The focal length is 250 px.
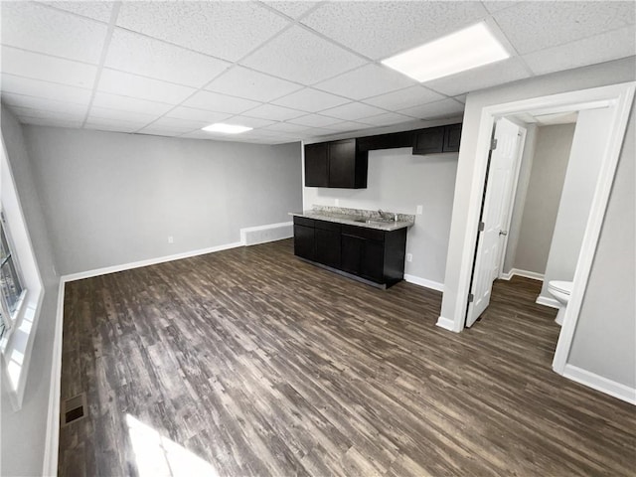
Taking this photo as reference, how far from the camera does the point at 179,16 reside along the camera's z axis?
1148 millimetres

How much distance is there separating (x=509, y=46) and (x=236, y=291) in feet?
12.2

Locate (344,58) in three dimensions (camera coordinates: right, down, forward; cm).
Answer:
(16, -112, 158)

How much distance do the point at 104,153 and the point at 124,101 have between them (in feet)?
7.55

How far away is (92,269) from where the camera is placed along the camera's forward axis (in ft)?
13.9

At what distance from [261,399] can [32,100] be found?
3363 mm

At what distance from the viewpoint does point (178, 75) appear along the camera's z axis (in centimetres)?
181

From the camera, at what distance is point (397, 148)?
380cm

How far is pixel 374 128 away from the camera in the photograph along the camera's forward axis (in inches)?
158

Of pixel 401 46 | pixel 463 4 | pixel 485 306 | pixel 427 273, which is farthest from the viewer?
pixel 427 273

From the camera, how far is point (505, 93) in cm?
209

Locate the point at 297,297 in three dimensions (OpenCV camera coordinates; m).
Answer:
(-0.28, 0.82, 3.54)

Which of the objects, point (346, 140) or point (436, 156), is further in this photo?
point (346, 140)

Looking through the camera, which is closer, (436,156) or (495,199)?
(495,199)

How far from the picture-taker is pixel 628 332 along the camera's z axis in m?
1.82

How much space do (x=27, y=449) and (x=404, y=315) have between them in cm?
305

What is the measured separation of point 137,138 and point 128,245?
1.88 metres

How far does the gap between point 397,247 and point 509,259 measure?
76.0 inches

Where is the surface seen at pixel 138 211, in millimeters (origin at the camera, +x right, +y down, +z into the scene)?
(-3222, -491, 4562)

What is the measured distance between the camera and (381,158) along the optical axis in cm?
409

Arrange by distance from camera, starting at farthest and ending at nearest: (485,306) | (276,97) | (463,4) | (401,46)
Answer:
(485,306)
(276,97)
(401,46)
(463,4)

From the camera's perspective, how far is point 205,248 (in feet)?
18.1

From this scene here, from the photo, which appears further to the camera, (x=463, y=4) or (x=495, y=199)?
(x=495, y=199)
